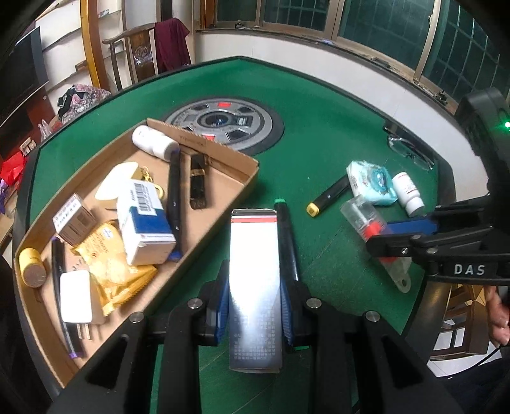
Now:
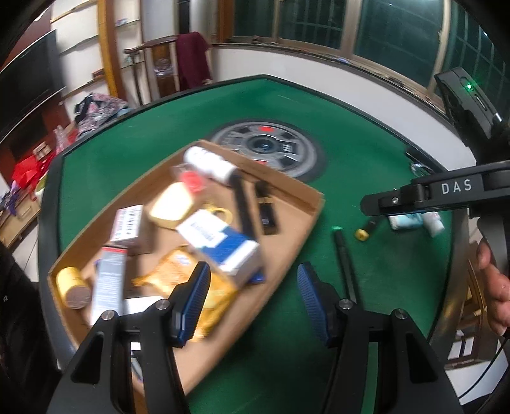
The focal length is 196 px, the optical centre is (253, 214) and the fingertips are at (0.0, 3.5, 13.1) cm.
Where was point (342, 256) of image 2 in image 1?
[281, 231]
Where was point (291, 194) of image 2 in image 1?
[228, 165]
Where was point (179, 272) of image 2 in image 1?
[100, 244]
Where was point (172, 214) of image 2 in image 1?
[112, 194]
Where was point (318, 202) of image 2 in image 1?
[253, 172]
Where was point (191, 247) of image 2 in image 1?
[119, 223]
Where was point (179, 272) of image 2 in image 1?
[101, 243]
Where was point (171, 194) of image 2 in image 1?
[114, 174]
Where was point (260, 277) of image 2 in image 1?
[176, 254]
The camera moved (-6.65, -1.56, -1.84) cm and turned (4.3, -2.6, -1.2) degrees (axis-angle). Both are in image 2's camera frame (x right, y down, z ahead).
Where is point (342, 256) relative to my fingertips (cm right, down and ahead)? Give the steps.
Match in image 1: (281, 231)
Lens distortion: too large to triangulate
Depth ≈ 20.7 cm
Right of the camera ≈ 10.2 cm
Down from the camera ≈ 4.8 cm
From the fingertips = (right, down, depth) - fingertips = (10.2, 4.8, 20.7) - (0.0, 3.5, 13.1) = (10.2, 1.3, 7.6) cm
Between the fingers? no
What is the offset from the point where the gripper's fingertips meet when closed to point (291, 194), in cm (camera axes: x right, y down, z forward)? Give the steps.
Match in image 1: (228, 165)
Lens distortion: small
Without the rotation = (228, 165) rotated by (-4.3, 2.6, 1.2) degrees = (238, 180)
Disparity in x = 238 - 291 = -53 px
Pixels from centre = 238 - 253 = -15 px
Depth = (focal length · move right - pixels from centre · move ahead) / disparity = (196 · (-6.65) - (-15) · (-1.84)) / (-53) = (-1303.4 - 27.6) / (-53) = -1331 / (-53) = 25.1 cm
Right of the camera = (x - centre x) · depth / focal length = (291 - 253) · 25.1 / 196 = 4.9 cm
Down from the camera = (y - centre y) · depth / focal length = (194 - 214) · 25.1 / 196 = -2.6 cm
From the fingertips = (right, down, depth) - fingertips = (4.9, -2.6, 25.1) - (0.0, 3.5, 13.1) = (4.9, -6.1, 12.0) cm
Between the fingers? no
